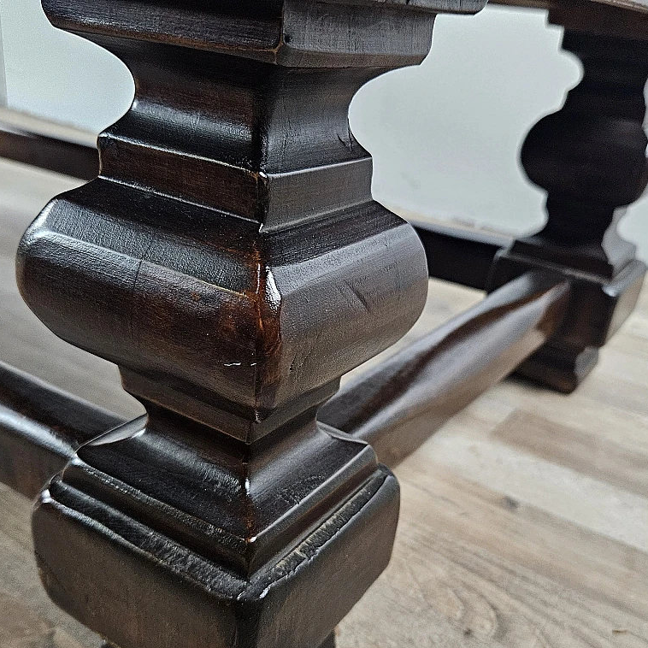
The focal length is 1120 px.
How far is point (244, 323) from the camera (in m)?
0.513
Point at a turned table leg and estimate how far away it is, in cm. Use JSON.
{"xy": [597, 179], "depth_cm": 99.6}
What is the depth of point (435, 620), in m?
0.726
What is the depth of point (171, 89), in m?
0.544
